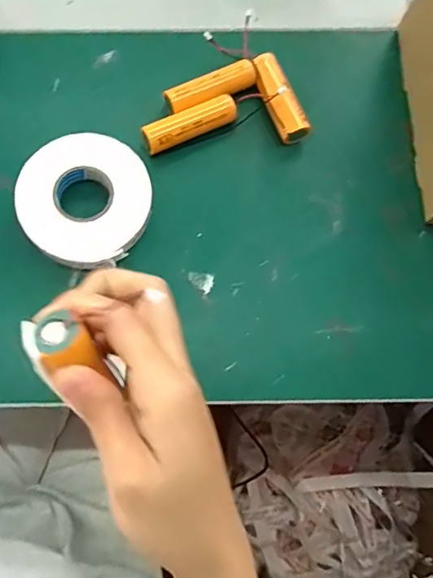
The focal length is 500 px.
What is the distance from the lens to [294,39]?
0.412m

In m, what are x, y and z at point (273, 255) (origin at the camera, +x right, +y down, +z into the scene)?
(0.039, -0.026, 0.366)

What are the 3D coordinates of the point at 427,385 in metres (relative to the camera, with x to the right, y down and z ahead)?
(0.134, 0.060, 0.358)

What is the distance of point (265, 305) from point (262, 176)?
9.9 centimetres

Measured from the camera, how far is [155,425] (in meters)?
0.199

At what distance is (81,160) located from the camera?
0.339m

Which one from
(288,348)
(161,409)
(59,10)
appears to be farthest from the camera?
(59,10)

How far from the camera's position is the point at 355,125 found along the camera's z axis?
0.398 metres

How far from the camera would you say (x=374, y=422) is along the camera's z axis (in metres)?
0.856

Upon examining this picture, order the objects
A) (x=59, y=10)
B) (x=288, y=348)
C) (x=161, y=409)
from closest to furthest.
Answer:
1. (x=161, y=409)
2. (x=288, y=348)
3. (x=59, y=10)

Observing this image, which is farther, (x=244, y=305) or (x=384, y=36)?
(x=384, y=36)

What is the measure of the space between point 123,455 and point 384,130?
322 mm

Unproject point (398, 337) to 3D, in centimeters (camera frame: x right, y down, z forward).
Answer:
(11.9, 3.0, 36.4)

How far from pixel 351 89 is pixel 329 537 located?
0.692m

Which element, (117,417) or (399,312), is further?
(399,312)

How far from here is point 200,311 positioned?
0.349 metres

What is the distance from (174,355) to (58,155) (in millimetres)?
199

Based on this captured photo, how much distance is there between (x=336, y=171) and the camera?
387mm

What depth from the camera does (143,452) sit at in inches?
7.80

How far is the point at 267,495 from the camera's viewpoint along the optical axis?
33.43 inches

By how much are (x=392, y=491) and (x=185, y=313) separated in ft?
2.108

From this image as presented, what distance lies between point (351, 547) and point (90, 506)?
0.515 m
